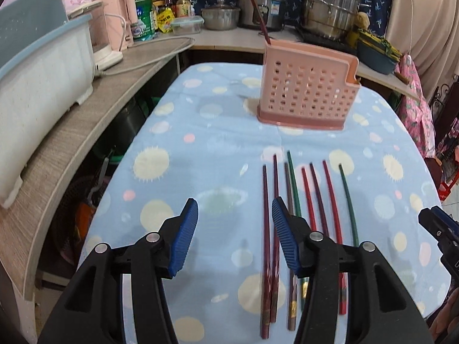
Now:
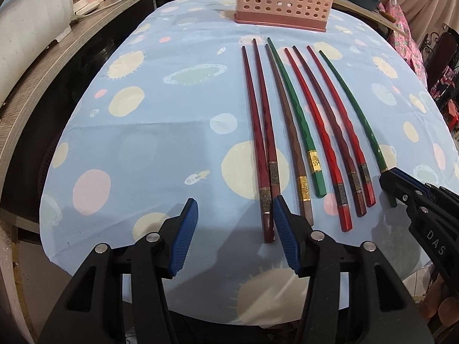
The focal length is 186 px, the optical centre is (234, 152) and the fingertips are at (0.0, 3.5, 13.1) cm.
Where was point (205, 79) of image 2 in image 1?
[228, 209]
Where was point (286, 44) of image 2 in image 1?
[304, 161]
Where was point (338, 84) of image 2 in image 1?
[345, 207]
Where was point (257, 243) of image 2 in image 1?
[256, 338]
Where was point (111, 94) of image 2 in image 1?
[140, 201]
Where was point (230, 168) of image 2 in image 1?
[244, 294]
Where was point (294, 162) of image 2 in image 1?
[290, 292]
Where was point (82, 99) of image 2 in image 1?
[109, 192]
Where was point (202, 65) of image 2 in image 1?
[226, 189]
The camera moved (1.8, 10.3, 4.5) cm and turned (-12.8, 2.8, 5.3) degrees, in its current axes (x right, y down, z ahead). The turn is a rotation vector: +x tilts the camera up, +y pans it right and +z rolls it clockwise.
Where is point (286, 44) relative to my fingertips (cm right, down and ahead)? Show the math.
Same point in image 1: (304, 161)
Lens distortion: too large to triangulate
Depth ≈ 24.1 cm
Right of the camera ≈ 7.9 cm
Down from the camera ≈ -16.5 cm
From the fingertips = (right, down, depth) − fingertips = (7.9, -16.5, 24.1) − (0.0, 3.5, 13.1) = (7.9, -20.0, 11.0) cm
Would the fingertips close on that exact spot? no
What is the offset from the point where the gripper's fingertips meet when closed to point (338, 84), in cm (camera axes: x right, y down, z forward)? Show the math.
Same point in image 1: (345, 207)
Lens distortion: too large to triangulate
Depth ≈ 20.2 cm
Right of the camera ≈ 13.6 cm
Down from the camera ≈ -8.9 cm
From the fingertips = (right, down, depth) − fingertips = (13.6, -8.9, 20.2) − (0.0, 3.5, 13.1) = (13.6, -12.4, 7.1) cm
Would the fingertips close on that exact spot? no
